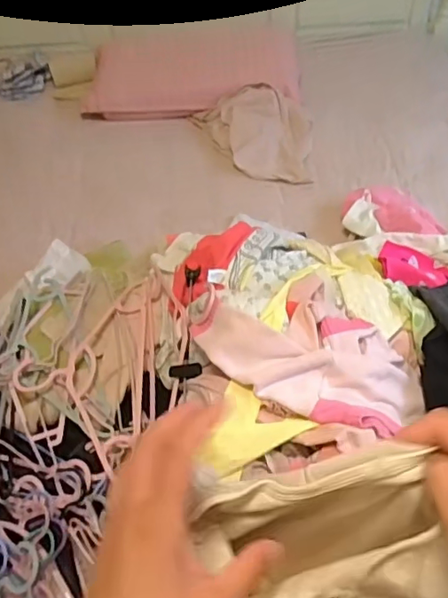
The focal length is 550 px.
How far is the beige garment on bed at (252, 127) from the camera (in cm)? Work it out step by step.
Edges: (191, 120), (311, 120)
True size ~ 34.5 cm
Size in the image = 311 - 191 = 120 px
Distance = focal length * true size / size in the image = 550 * 34.5 / 120 = 158.1 cm
